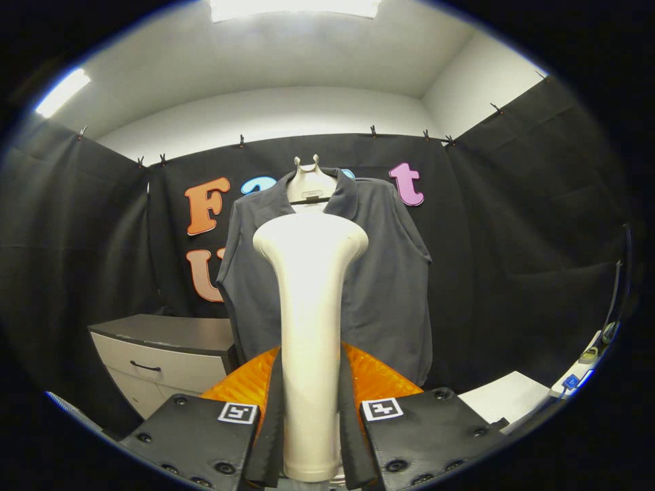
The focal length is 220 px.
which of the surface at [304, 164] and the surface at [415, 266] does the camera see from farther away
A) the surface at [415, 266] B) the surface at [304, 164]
B
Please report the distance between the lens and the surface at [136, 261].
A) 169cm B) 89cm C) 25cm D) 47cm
B
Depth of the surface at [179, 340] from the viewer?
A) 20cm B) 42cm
B
